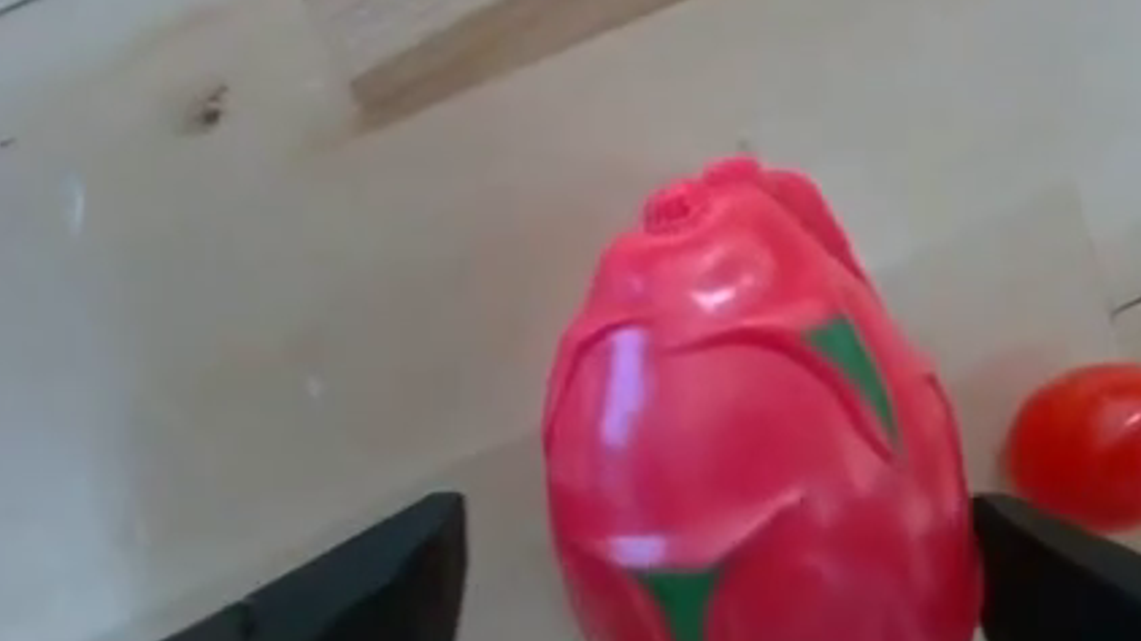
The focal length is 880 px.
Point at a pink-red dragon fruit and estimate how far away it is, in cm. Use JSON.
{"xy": [763, 515], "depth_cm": 8.2}
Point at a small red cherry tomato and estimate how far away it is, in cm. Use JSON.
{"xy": [1101, 444], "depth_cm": 11.7}
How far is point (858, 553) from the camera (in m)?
0.084
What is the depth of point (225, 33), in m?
0.105
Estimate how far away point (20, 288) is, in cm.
10.4
